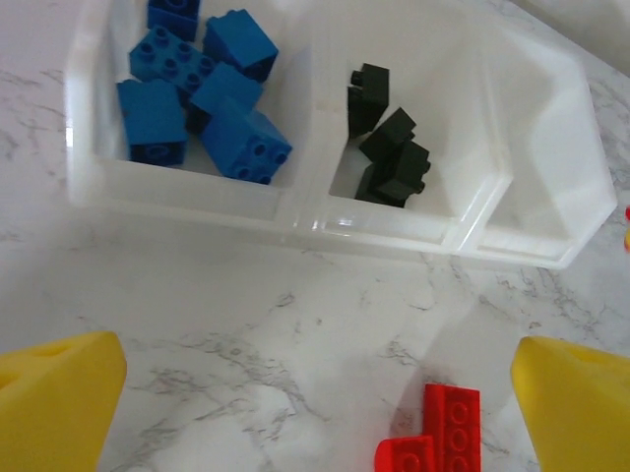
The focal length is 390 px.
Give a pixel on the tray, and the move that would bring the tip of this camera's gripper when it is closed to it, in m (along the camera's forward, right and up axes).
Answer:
(295,215), offset (0.131, -0.011, 0.040)

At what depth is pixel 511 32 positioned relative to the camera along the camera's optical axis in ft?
0.983

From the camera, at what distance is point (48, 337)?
0.643ft

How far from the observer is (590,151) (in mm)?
306

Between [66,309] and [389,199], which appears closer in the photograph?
[66,309]

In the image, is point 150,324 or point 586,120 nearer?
point 150,324

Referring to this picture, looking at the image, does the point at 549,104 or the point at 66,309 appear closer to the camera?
the point at 66,309

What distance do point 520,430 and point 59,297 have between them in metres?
0.328

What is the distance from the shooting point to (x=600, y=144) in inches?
12.02

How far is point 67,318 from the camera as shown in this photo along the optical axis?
0.201 meters

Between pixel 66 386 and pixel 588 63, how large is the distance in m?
0.641

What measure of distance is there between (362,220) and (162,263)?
123 millimetres

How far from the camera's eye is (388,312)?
277mm

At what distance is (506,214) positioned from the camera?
351 millimetres

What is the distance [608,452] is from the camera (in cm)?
6.5

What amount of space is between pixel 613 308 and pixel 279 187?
36.6 cm

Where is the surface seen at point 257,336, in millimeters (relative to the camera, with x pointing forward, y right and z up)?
(237, -35, -63)

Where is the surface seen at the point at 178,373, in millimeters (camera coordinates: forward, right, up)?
(214, -75, -78)
